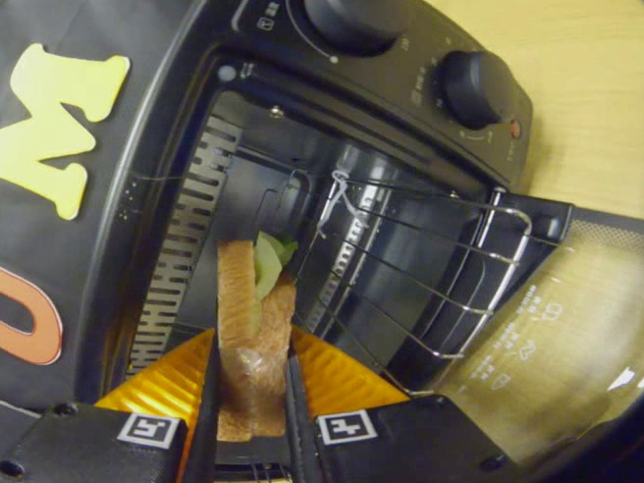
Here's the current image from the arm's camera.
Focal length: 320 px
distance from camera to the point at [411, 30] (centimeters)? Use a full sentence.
The depth of the point at [411, 30] is 8.8 centimeters.
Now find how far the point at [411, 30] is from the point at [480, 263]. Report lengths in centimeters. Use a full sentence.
The distance from the point at [480, 263] to the point at [411, 30] is 12.3 centimeters.
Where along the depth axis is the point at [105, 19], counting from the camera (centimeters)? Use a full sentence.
From the lens, the point at [105, 19] is about 37.3 centimeters away.
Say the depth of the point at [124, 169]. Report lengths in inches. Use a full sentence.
Seen from the camera, the point at [124, 169] lies at a depth of 2.8 inches.
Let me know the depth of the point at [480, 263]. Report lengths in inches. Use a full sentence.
From the lens, the point at [480, 263] is about 5.9 inches away.
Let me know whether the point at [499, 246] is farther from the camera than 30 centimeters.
No.
